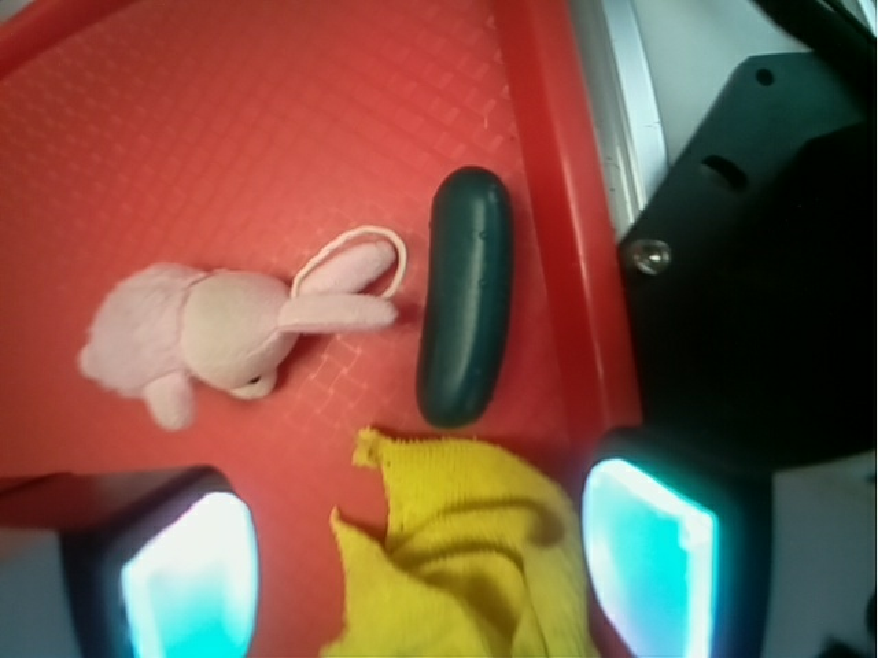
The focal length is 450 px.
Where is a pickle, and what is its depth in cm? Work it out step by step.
Location: (463, 314)
Edges: (456, 426), (479, 168)
Apparent size = √((479 - 456)² + (426 - 168)²) = 259 px
Real size ≈ 7.1 cm
Distance = focal length · real size / apparent size = 450 · 7.1 / 259 = 12.3 cm
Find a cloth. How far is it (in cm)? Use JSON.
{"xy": [465, 547], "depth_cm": 13.3}
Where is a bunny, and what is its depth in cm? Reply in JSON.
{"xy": [205, 337], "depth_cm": 12.5}
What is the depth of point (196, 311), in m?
0.125
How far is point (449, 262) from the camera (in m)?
0.123
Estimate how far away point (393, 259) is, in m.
0.141
